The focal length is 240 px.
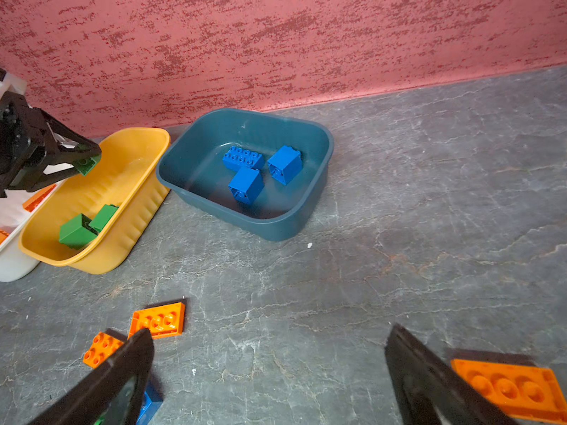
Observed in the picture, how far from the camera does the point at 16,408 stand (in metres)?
0.259

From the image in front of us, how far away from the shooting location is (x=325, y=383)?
8.99 inches

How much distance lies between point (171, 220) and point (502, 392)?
403 mm

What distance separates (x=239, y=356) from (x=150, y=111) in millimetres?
531

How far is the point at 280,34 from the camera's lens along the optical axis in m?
0.395

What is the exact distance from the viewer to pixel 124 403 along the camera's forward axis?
79 millimetres

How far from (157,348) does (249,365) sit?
0.113 meters

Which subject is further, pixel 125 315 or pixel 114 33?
pixel 114 33

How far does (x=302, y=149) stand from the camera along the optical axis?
365mm

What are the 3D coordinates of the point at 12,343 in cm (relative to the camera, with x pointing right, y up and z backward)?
(-37.2, -16.8, -30.5)

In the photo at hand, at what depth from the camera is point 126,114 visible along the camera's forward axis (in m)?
0.542

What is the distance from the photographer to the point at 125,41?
1.353 feet

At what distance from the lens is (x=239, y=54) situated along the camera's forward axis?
16.62 inches

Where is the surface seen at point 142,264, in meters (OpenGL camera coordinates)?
(-0.206, -0.070, -0.335)

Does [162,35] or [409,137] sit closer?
[409,137]

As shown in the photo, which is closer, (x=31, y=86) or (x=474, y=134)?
(x=474, y=134)

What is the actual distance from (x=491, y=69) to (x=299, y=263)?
0.460 metres

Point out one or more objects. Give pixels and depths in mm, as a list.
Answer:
- orange bricks (508,390): 199 mm
